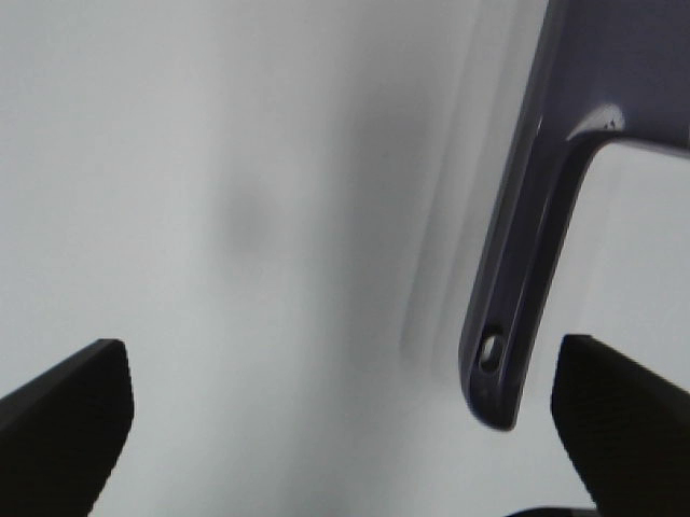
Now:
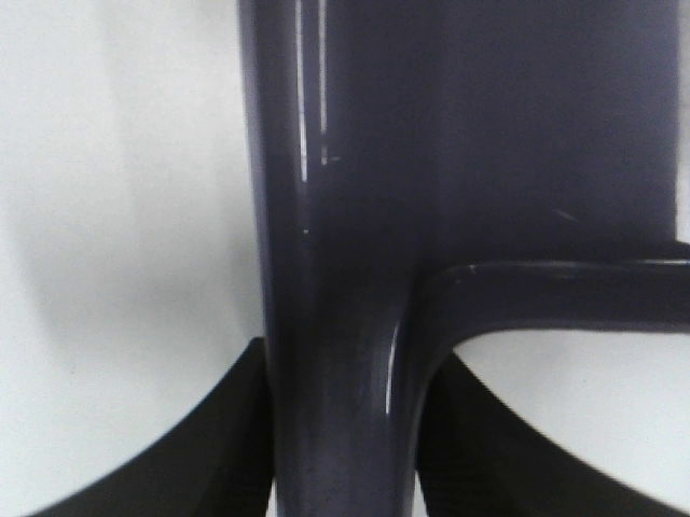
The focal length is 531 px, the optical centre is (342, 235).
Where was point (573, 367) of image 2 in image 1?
[620, 181]
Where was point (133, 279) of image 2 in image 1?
[438, 98]
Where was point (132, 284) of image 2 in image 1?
[436, 101]
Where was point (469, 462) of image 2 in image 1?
on the gripper
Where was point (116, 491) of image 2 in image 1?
on the gripper
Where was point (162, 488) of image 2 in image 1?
on the gripper
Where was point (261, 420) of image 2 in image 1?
on the gripper
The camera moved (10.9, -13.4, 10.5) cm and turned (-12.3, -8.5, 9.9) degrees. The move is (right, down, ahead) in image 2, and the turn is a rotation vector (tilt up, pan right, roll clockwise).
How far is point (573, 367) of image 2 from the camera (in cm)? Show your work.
Same point in image 1: (620, 181)
Lens distortion: small
With the camera's turn undone = (620, 181) rotated by (12.3, 8.5, -9.9) degrees = (724, -14)
Shift in y = -14 - 367 = -381 px
Pixels from centre = -14 - 235 = -249 px
Depth = (focal length * move down - pixels from centre * move ahead) / shift = (531 * (-13.4) - (-249) * 10.5) / (-381) = (-7115.4 - (-2614.5)) / (-381) = -4500.9 / (-381) = 11.8 cm
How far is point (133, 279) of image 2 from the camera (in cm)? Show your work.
Same point in image 1: (438, 98)
Lens distortion: small
With the camera's turn undone = (438, 98) rotated by (12.3, 8.5, -9.9) degrees = (495, -65)
Shift in x = 495 - 133 = 362 px
Pixels from centre = 495 - 342 = 153 px
Depth = (focal length * move right - pixels from centre * move ahead) / shift = (531 * 10.9 - 153 * 10.5) / 362 = (5787.9 - 1606.5) / 362 = 4181.4 / 362 = 11.6 cm
